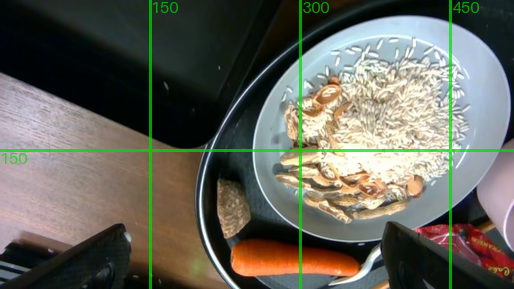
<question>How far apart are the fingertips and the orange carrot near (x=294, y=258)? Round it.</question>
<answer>approximately 17 centimeters</answer>
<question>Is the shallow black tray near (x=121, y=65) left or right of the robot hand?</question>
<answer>left</answer>
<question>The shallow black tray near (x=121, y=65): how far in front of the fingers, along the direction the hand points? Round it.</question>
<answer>approximately 13 centimeters</answer>
